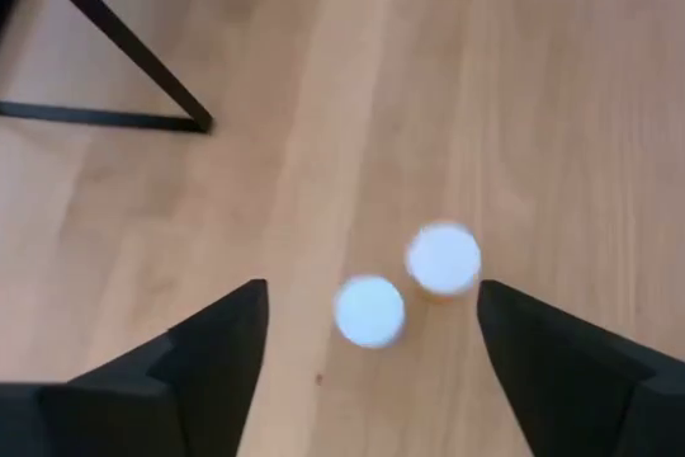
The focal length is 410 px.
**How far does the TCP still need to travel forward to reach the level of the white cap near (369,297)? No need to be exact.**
About 0.04 m.

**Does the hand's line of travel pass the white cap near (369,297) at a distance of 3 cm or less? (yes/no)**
Yes.

